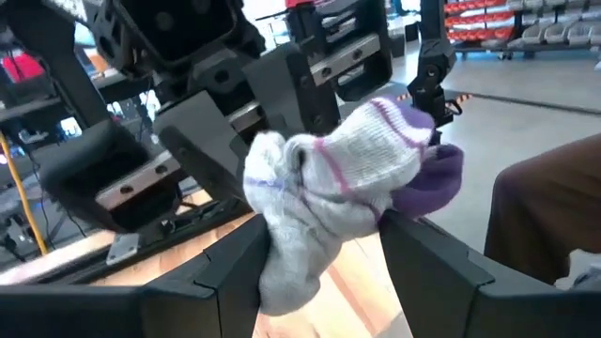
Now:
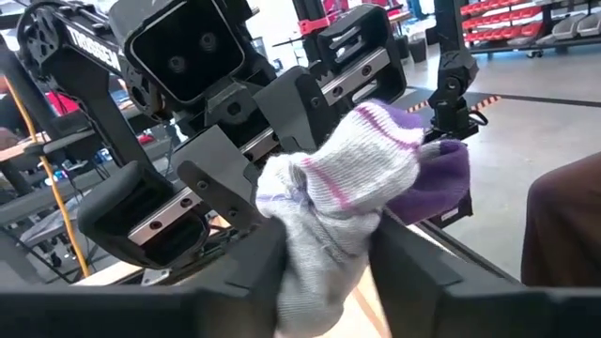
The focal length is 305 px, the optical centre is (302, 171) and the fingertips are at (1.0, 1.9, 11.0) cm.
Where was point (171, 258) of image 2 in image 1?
[140, 224]
